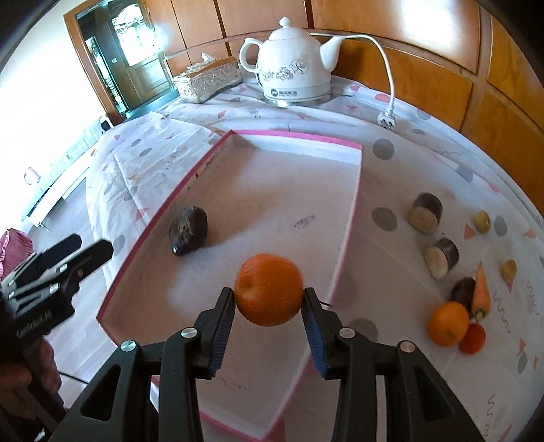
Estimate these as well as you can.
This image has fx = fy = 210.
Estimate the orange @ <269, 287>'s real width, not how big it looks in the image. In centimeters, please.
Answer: roughly 3.6 centimeters
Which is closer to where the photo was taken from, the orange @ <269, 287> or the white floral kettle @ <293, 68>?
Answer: the orange
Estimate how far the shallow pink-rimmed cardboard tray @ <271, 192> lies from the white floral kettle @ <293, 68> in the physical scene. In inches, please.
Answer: roughly 10.4 inches
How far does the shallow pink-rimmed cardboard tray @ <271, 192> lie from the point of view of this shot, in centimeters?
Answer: roughly 22.8 centimeters
